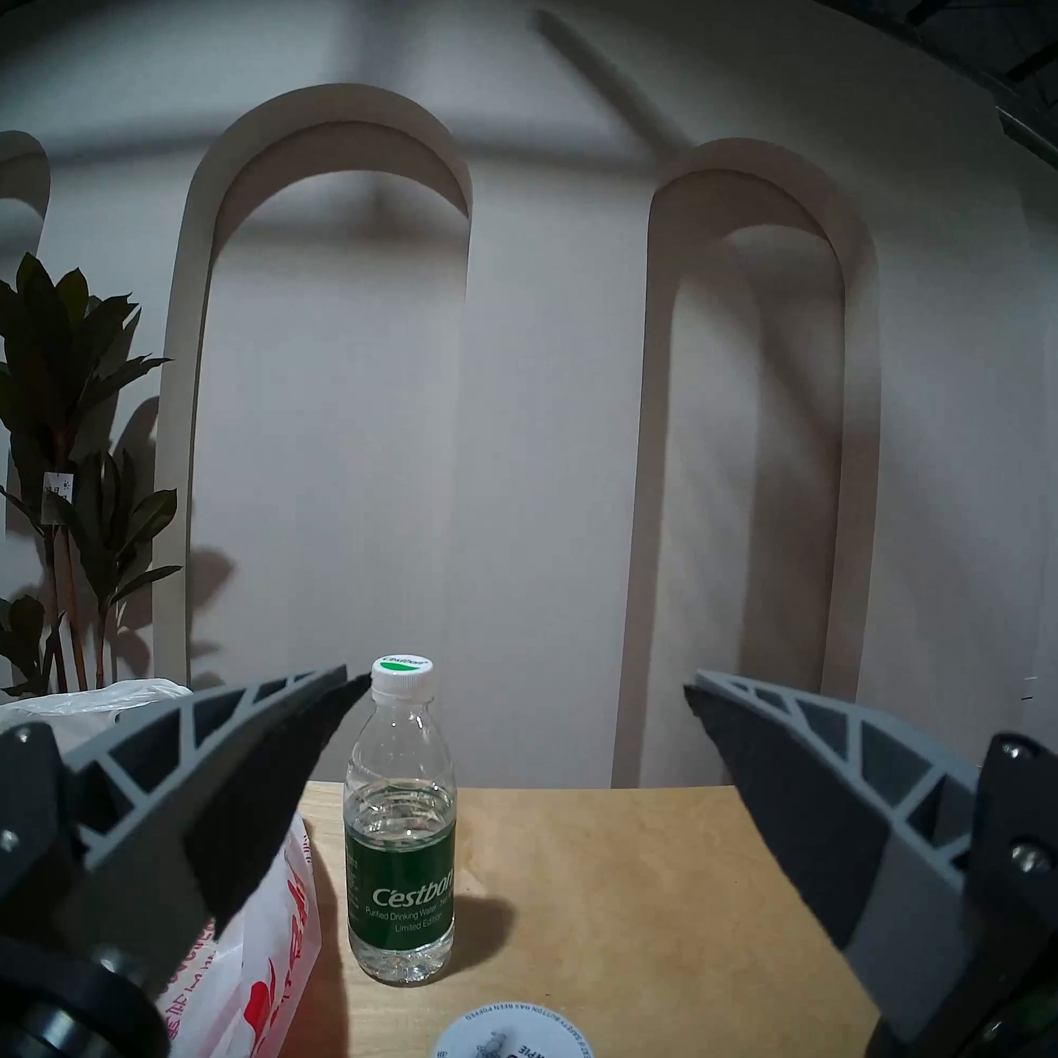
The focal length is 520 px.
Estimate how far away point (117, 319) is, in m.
1.064
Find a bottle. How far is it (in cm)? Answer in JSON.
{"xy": [400, 777], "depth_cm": 25.7}
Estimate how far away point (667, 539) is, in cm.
164.7
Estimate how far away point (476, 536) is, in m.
1.391
